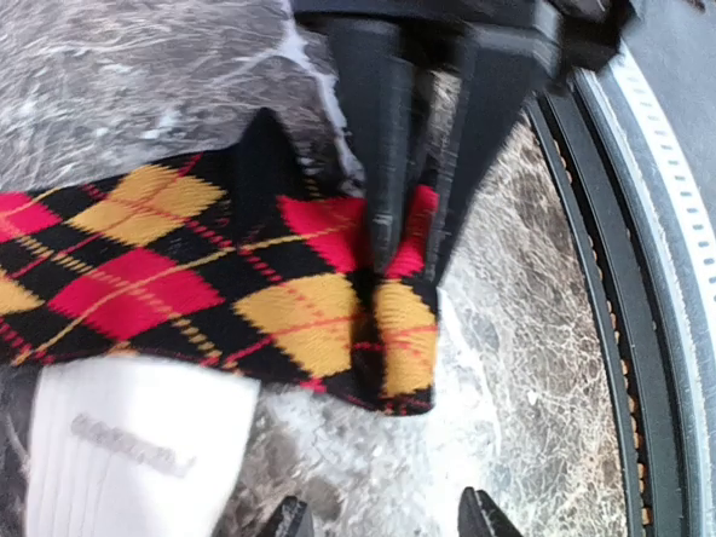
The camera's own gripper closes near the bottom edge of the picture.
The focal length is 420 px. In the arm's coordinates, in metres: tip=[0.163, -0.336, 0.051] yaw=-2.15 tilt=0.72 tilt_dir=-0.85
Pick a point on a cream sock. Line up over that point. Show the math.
Cream sock: at (138, 440)
Spot straight below the gripper: (359, 483)
Offset right in the picture ≈ -0.075 m
Offset up in the picture ≈ 0.012 m
Picture right, in the arm's axes = (cos(yaw), sin(yaw)) = (cos(-2.15), sin(-2.15)) = (-0.547, -0.837)
Picture up, in the arm's axes = (-sin(yaw), cos(yaw)) = (0.837, -0.547)
Move = offset right × picture right + offset up × picture up = -0.075 × (-0.547, -0.837) + 0.012 × (0.837, -0.547) = (0.051, 0.056) m
New position = tip + move = (0.163, -0.336) + (0.051, 0.056) = (0.214, -0.280) m
Distance to move = √(0.051² + 0.056²) = 0.076 m
Already lined up (within 0.02 m)? 0.076 ≥ 0.02, so no
